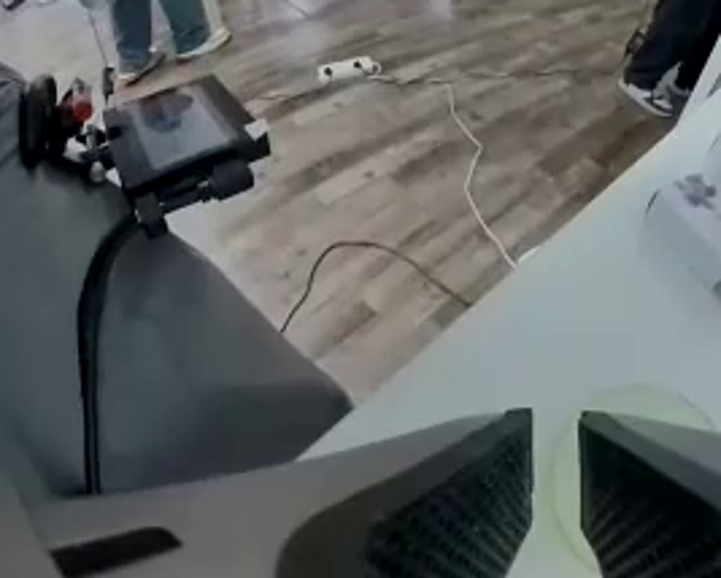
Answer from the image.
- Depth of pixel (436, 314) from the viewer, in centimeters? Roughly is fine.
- 112 centimeters.
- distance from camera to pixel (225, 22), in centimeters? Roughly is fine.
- I'd estimate 213 centimeters.
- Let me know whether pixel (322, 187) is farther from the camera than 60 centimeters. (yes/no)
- yes
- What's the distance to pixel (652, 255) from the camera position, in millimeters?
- Its depth is about 260 millimeters.
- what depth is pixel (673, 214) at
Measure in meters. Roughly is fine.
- About 0.25 meters.
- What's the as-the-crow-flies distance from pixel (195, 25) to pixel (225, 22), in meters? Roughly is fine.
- Estimated: 0.28 meters.
